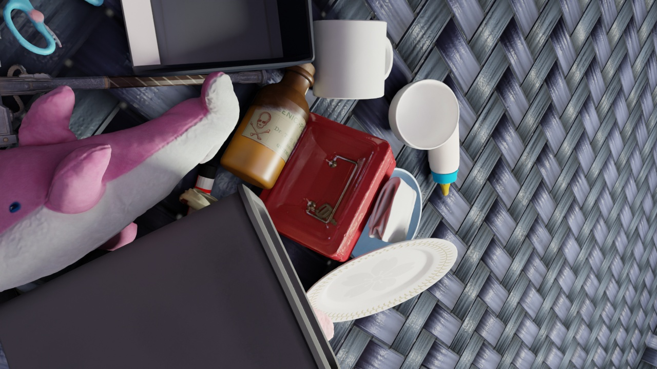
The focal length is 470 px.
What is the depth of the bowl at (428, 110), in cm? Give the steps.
Edges: (388, 114), (459, 114)
Actual span ≈ 10.7 cm
Span in pixels = 459 - 388 = 71 px
Depth = focal length · actual span / span in pixels = 470 · 10.7 / 71 = 70.8 cm
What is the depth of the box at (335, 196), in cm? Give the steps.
Edges: (356, 129), (298, 243)
Actual span ≈ 15.8 cm
Span in pixels = √((356 - 298)² + (243 - 129)²) = 128 px
Depth = focal length · actual span / span in pixels = 470 · 15.8 / 128 = 58.0 cm
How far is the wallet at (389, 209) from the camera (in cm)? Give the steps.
Edges: (400, 177), (383, 241)
Actual span ≈ 8.7 cm
Span in pixels = √((400 - 383)² + (241 - 177)²) = 66 px
Depth = focal length · actual span / span in pixels = 470 · 8.7 / 66 = 62.0 cm
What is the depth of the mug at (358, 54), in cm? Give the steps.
Edges: (313, 61), (393, 61)
Actual span ≈ 10.2 cm
Span in pixels = 393 - 313 = 80 px
Depth = focal length · actual span / span in pixels = 470 · 10.2 / 80 = 59.9 cm
